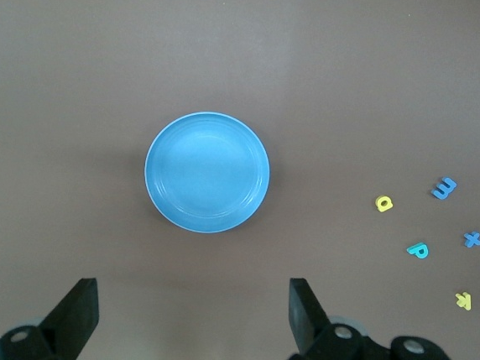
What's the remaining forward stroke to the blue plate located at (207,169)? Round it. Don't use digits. thirty-seven centimetres
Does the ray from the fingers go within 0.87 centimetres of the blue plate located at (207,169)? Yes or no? no
